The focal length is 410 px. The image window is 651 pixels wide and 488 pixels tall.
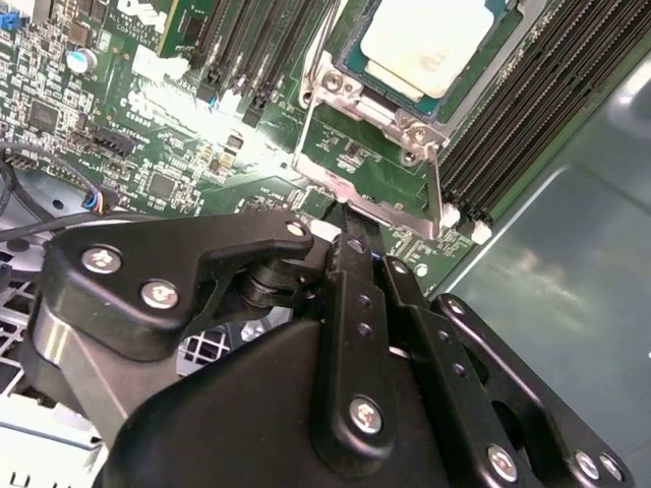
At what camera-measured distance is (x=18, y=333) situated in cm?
19.6

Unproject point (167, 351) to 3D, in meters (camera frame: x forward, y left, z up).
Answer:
(0.069, 0.027, -0.019)

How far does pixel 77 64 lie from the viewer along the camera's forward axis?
0.537ft

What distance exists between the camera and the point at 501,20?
0.16 meters

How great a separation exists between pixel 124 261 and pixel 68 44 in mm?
146

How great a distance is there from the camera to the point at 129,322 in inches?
2.50

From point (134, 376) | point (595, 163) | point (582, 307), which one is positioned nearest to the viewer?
point (134, 376)

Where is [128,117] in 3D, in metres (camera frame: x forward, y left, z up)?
(0.184, 0.089, 0.057)

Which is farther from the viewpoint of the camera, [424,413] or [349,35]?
[349,35]

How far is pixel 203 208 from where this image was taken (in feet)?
0.69

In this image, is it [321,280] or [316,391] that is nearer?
[316,391]

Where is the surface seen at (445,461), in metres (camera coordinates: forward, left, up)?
(0.069, -0.021, -0.038)

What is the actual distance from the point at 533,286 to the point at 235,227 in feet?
0.47

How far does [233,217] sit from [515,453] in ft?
0.26

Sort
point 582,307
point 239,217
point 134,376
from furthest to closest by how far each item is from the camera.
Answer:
1. point 582,307
2. point 239,217
3. point 134,376

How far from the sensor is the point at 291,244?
0.11m

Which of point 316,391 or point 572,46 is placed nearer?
point 316,391

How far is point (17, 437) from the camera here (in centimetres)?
17.8

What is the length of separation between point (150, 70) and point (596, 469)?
0.655 feet

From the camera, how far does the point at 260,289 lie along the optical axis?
109mm

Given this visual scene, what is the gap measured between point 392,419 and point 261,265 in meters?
0.06

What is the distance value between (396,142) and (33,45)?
162 millimetres

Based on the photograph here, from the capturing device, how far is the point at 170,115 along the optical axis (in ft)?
0.60
